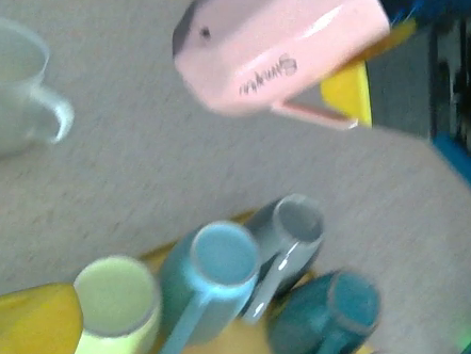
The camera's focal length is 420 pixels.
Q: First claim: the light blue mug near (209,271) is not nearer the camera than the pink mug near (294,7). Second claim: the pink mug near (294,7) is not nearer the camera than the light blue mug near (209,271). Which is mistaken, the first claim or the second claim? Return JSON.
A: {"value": "the second claim"}
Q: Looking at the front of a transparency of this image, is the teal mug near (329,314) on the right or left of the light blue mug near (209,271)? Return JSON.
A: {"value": "right"}
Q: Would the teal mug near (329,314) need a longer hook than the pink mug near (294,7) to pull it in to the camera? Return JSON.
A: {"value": "yes"}
